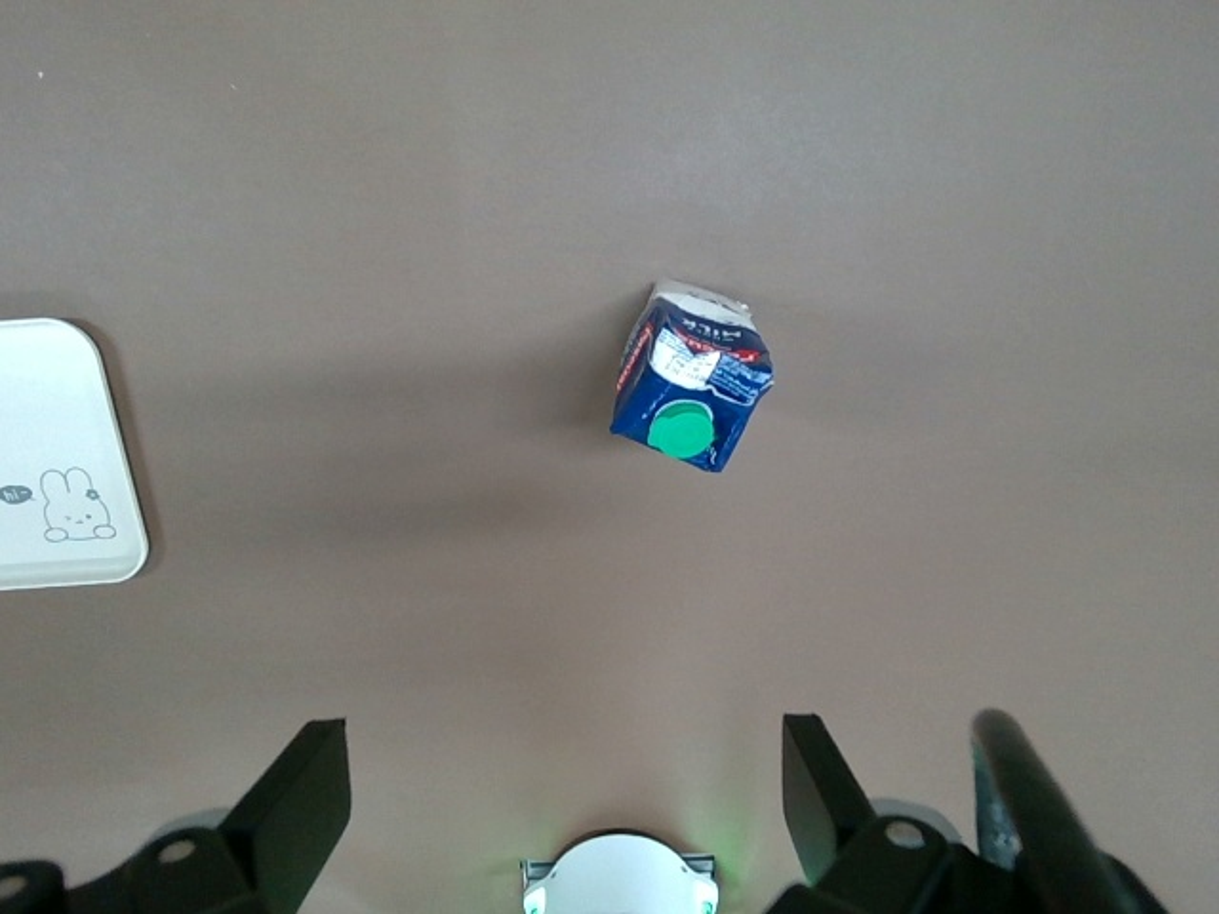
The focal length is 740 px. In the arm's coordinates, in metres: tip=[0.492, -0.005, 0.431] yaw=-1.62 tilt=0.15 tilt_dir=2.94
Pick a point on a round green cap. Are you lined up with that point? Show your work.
Round green cap: at (682, 429)
Spot straight below the gripper: (607, 389)
Error right in the picture ≈ 0.044 m
Error up in the picture ≈ 0.015 m, after correcting for the viewing angle (in raw pixels, the point is below the landing spot)
Picture right, in the arm's axes = (cos(yaw), sin(yaw)) = (cos(-1.62), sin(-1.62)) = (-0.049, -0.999)
Picture up, in the arm's axes = (-sin(yaw), cos(yaw)) = (0.999, -0.049)
Move = error right × picture right + error up × picture up = 0.044 × (-0.049, -0.999) + 0.015 × (0.999, -0.049) = (0.013, -0.045) m
Goal = tip + move = (0.492, -0.005) + (0.013, -0.045) = (0.505, -0.050) m
Length of the move = √(0.013² + (-0.045)²) = 0.047 m
Lined up (within 0.02 m)? 0.047 ≥ 0.02, so no
